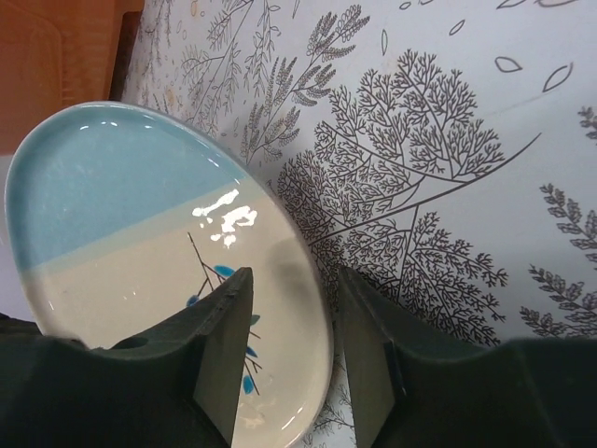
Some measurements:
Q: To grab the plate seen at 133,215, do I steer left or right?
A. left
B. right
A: A
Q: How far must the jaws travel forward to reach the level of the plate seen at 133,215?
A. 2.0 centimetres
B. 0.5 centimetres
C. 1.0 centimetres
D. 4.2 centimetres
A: D
